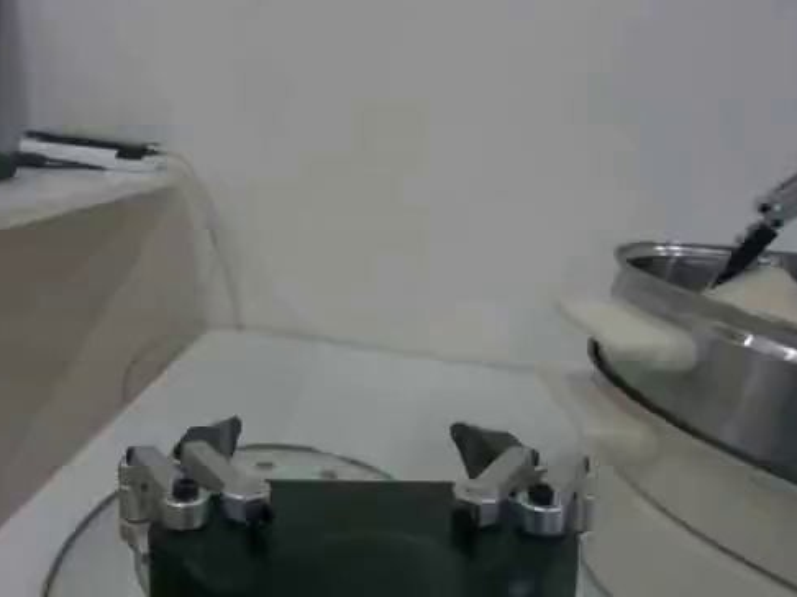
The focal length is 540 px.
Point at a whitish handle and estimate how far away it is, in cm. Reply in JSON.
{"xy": [640, 338], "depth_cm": 29.5}
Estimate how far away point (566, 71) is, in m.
0.605
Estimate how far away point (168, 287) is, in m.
0.752
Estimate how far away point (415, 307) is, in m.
0.697
